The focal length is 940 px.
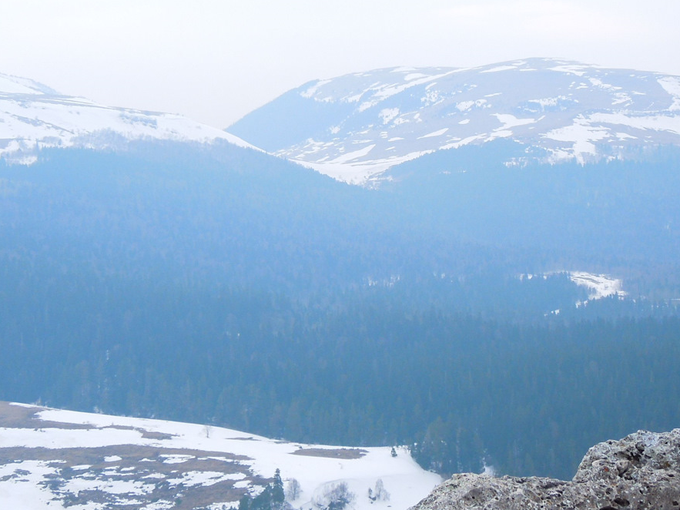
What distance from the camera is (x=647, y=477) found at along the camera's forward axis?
5.68 m

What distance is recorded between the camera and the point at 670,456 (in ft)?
19.2

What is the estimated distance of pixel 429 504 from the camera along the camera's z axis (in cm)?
572

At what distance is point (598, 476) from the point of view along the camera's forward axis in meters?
5.75

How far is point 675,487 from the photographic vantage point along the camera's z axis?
5593 mm
